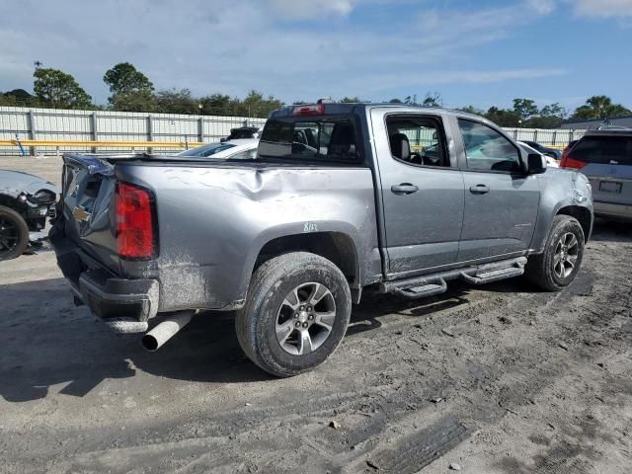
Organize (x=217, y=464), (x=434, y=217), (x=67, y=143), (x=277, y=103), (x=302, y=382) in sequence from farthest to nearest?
(x=277, y=103), (x=67, y=143), (x=434, y=217), (x=302, y=382), (x=217, y=464)

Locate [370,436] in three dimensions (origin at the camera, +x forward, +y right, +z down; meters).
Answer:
(3.13, 0.32, 1.18)

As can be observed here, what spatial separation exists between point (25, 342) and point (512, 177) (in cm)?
461

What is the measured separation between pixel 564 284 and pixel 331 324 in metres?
3.47

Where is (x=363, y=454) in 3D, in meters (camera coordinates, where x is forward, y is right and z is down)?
(2.96, 0.27, 1.21)

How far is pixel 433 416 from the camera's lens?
337cm

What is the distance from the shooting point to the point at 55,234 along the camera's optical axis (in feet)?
14.4

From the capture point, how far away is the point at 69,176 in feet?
14.6

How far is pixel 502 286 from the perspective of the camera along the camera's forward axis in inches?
246

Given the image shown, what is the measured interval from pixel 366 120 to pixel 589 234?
12.5 ft

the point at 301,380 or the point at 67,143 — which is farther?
the point at 67,143

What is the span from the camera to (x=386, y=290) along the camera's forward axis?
433cm

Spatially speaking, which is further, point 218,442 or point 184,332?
point 184,332

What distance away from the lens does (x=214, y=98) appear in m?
53.4

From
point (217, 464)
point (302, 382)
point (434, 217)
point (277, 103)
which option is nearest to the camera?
point (217, 464)

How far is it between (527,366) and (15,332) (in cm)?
422

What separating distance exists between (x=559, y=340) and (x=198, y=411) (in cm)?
315

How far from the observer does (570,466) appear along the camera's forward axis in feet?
9.48

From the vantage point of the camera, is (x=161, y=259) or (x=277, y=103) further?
(x=277, y=103)

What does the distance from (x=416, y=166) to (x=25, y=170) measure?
17.7m

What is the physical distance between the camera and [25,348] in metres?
4.21

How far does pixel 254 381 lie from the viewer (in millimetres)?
3789

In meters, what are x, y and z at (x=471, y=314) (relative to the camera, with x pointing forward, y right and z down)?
(5.25, 1.54, 0.77)
